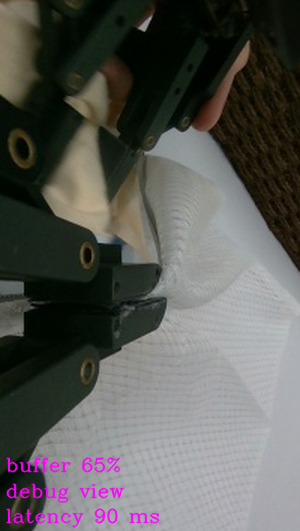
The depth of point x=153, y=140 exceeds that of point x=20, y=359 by 8 cm.
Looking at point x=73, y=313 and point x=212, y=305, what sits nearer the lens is point x=73, y=313.
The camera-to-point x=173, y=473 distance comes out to 21 cm.
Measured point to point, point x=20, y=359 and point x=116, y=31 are 9 cm apart.
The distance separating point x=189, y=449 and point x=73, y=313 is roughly 19 cm.
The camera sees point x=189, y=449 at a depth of 23 cm.
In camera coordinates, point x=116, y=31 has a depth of 9 cm.
